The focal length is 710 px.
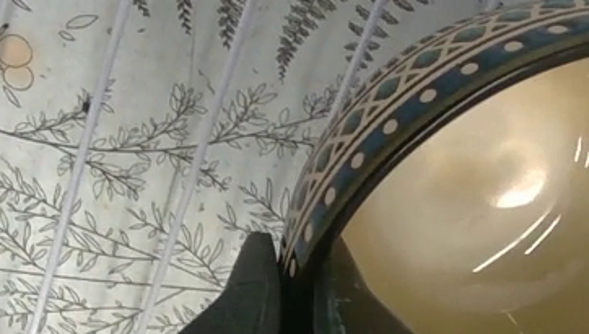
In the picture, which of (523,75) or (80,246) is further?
(80,246)

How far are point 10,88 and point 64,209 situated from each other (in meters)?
0.04

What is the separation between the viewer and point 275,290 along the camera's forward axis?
0.11 metres

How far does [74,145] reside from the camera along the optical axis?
0.702 feet

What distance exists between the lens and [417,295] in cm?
16.2

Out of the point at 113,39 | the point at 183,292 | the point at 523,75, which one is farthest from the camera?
the point at 183,292

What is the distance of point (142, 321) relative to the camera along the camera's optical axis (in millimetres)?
232

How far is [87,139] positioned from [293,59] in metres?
0.07

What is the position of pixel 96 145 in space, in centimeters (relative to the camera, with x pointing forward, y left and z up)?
(21.4, 6.0, 0.6)

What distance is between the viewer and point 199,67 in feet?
0.68

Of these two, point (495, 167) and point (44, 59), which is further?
point (44, 59)

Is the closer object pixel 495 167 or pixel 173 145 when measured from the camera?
pixel 495 167

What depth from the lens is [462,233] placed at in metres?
0.17

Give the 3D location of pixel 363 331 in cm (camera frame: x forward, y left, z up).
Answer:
(9.0, -0.9, -2.1)

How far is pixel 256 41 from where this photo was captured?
20.7 cm

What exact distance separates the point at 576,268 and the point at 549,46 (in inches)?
2.95

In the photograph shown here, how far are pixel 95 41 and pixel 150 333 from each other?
9.7cm

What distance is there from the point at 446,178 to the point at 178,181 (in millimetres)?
91

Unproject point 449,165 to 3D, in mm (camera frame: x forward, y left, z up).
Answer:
(161, -35, 0)

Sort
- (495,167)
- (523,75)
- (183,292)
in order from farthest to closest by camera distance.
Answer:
(183,292), (495,167), (523,75)

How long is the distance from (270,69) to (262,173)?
33mm

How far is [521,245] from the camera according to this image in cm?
16.6

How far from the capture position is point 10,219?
22.0 cm
